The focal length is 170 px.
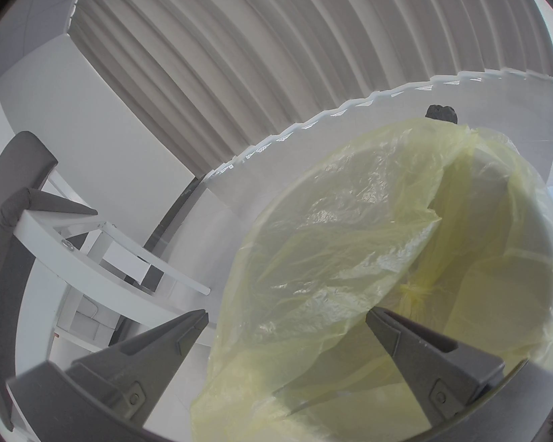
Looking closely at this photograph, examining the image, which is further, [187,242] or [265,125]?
[265,125]

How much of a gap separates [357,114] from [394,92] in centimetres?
29.8

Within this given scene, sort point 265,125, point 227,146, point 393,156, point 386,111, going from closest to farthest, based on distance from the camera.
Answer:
point 393,156, point 386,111, point 265,125, point 227,146

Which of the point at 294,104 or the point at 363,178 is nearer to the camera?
the point at 363,178

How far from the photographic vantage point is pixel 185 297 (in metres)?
0.627

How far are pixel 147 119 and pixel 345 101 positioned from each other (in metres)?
1.894

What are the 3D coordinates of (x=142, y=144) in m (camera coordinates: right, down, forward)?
(-1.401, -0.808, 1.458)

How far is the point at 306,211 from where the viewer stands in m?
0.162

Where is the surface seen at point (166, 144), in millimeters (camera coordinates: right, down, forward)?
(-1222, -846, 1643)

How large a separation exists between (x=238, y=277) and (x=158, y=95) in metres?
1.899

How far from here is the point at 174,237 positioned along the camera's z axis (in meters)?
1.246

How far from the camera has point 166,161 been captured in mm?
1654

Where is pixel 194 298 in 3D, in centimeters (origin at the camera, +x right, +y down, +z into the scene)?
(-31.4, 29.2, 58.9)

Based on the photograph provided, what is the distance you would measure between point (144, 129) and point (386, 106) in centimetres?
217.2

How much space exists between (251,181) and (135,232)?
1268mm

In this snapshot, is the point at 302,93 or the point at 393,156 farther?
the point at 302,93

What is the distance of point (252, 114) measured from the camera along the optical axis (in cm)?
120.6

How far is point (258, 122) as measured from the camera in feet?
4.079

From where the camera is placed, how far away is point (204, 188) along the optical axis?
5.434 ft

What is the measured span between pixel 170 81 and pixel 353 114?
1.428 metres

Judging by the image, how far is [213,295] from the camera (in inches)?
21.18

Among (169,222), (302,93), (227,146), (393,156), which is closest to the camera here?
(393,156)

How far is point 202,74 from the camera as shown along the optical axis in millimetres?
978
